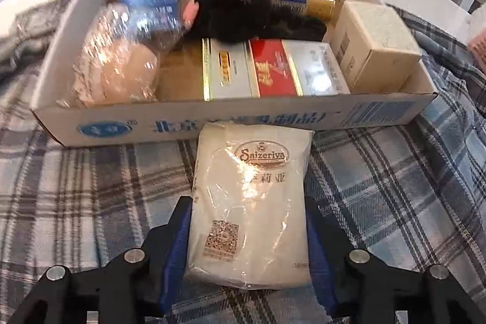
Determine whether the white Saizeriya packet is wider than 2 centimeters.
yes

Distance of the white Saizeriya packet from the lens (cm)?
10.3 centimeters

what depth is the cardboard box near (145, 121) at
(Unit: cm)
13.0 centimeters

How far is the cardboard box near (145, 121) located from the white Saizeriya packet near (247, 231) (cm)?
7.2 centimeters

